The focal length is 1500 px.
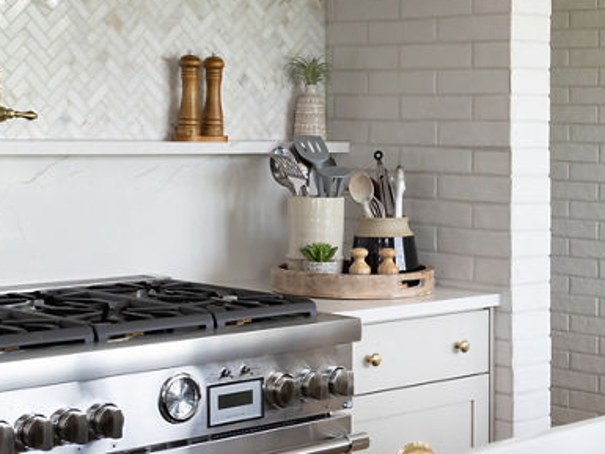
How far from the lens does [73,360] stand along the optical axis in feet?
9.50

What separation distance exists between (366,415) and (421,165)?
87 centimetres

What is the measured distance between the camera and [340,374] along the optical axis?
3.45 m

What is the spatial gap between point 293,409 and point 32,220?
881 millimetres

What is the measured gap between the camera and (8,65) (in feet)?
12.1

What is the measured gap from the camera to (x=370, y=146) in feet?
14.3

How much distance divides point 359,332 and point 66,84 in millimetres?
1000

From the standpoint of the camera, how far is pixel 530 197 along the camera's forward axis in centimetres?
402

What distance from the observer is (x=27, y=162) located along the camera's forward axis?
3762 mm

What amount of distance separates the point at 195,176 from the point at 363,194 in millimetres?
468

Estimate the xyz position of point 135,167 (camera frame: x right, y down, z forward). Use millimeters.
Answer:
(-444, -159, 4010)

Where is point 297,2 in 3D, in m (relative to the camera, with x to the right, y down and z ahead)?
(-0.01, -0.66, 4.38)

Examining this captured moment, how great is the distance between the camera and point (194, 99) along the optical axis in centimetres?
405

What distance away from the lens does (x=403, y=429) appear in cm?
372

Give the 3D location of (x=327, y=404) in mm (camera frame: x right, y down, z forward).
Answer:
(58, 408, 3447)

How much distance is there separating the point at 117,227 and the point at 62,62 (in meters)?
0.46

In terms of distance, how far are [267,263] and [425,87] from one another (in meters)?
0.69

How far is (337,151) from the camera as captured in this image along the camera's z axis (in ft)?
14.3
